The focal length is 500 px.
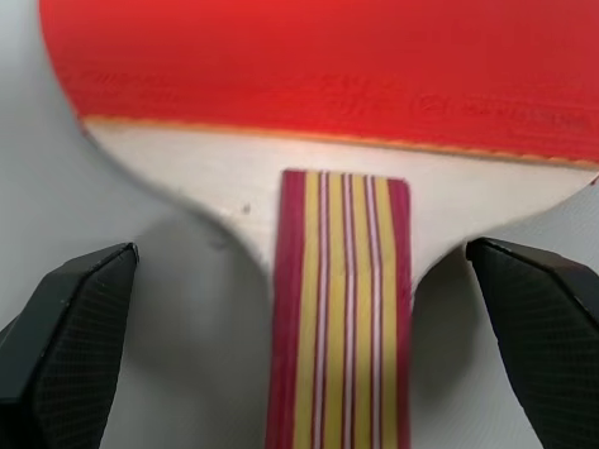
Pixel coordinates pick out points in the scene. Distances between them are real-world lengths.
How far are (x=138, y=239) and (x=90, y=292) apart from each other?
3.2cm

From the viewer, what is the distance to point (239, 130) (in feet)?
0.343

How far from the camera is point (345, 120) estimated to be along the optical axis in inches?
4.21

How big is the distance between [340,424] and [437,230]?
0.140 ft

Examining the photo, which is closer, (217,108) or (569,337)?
(569,337)

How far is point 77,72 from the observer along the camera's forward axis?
106mm

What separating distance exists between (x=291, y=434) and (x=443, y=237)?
4.8cm

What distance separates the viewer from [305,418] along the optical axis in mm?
81

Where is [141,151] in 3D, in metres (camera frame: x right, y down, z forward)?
(-0.034, -0.016, 0.104)

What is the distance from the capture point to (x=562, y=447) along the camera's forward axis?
7.9 centimetres

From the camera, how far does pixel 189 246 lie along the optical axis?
107mm

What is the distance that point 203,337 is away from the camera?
10.3 centimetres

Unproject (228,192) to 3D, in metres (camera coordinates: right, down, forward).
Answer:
(-0.015, -0.006, 0.102)

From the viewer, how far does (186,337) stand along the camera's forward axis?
4.06 inches

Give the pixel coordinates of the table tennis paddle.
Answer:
[334, 25]

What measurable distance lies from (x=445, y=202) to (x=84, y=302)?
7.1 cm

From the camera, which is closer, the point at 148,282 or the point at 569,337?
the point at 569,337
